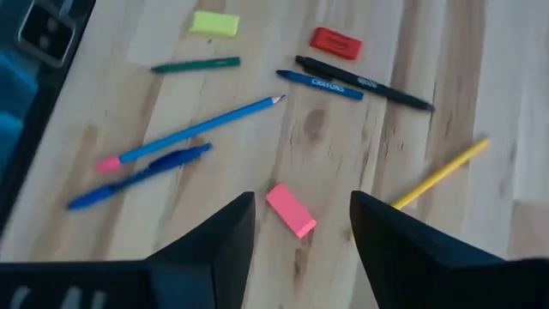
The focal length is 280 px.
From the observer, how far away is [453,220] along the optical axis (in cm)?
26.0

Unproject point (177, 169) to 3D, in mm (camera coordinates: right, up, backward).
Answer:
(-96, -13, -262)

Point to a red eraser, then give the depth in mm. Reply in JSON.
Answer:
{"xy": [335, 43], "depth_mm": 285}

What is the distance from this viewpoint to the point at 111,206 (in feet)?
0.835

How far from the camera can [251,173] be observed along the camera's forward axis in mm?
263

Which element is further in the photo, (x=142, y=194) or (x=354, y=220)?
(x=142, y=194)

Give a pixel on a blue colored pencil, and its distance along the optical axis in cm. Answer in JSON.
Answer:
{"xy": [190, 133], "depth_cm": 26.2}

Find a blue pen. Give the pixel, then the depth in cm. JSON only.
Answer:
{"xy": [140, 175], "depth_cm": 25.4}

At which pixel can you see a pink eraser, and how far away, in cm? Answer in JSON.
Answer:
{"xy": [292, 210], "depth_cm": 25.4}

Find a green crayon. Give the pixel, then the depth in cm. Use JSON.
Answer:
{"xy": [196, 63], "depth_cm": 27.6}

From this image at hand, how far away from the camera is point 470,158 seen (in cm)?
27.1

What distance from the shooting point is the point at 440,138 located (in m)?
0.274

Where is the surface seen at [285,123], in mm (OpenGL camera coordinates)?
(6, 32, -272)

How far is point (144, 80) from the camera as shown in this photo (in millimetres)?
276

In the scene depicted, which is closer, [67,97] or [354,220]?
[354,220]

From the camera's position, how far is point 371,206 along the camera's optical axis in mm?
90

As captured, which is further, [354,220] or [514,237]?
[514,237]

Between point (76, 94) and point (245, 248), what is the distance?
0.281 m

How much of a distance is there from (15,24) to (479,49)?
16.96 inches

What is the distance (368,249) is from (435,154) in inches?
8.76

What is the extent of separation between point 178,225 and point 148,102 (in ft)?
0.403

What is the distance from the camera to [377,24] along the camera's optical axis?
0.961ft

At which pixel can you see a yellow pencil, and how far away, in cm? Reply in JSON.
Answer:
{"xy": [439, 174], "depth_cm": 26.1}
